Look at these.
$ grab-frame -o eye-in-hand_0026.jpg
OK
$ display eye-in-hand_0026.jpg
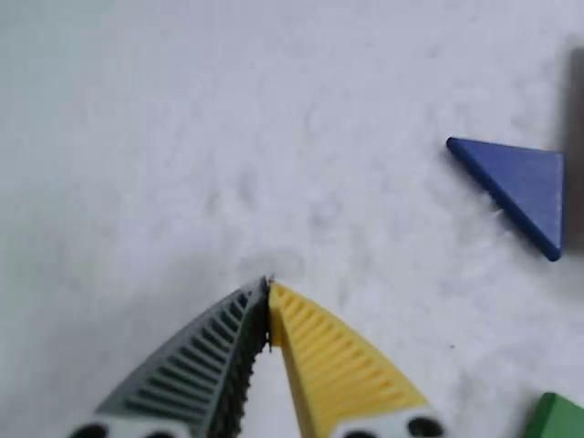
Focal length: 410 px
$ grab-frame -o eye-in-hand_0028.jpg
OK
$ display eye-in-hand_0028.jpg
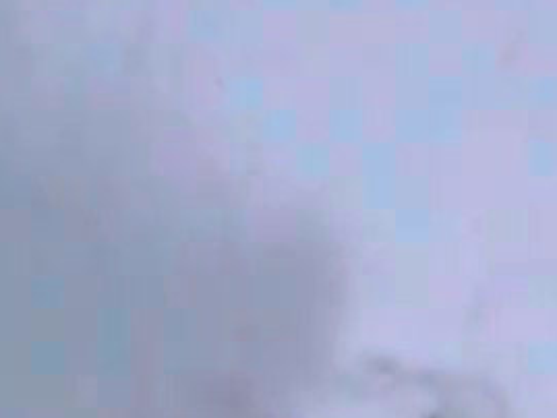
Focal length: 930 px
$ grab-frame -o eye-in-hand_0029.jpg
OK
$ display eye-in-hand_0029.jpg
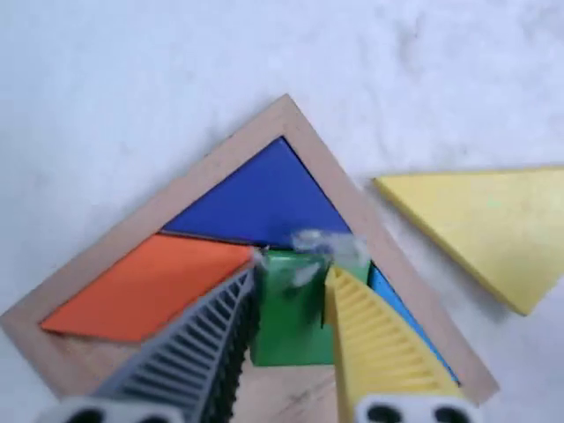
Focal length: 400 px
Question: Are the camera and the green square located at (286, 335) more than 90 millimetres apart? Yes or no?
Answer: Yes

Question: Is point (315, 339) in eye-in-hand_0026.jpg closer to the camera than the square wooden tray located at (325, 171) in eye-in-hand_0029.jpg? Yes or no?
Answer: Yes

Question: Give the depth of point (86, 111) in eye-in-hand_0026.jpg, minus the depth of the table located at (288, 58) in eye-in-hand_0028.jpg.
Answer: 63 millimetres

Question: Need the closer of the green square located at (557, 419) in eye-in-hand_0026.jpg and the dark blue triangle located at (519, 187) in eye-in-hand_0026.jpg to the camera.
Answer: The green square

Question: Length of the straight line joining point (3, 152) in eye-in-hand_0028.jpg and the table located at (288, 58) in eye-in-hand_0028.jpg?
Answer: 45 millimetres

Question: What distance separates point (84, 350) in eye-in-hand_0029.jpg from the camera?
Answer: 135 millimetres

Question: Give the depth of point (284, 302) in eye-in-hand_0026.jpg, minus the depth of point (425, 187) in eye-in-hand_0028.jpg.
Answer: -25 millimetres

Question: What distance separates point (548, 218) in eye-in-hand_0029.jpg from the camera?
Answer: 130 millimetres

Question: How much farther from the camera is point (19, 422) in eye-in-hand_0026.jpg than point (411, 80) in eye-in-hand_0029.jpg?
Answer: 23 millimetres

